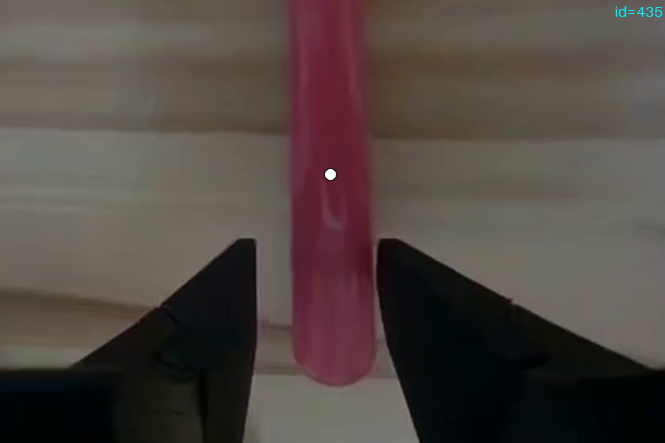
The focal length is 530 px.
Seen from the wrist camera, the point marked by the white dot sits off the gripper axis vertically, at 22 mm up.
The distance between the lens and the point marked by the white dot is 100 mm.
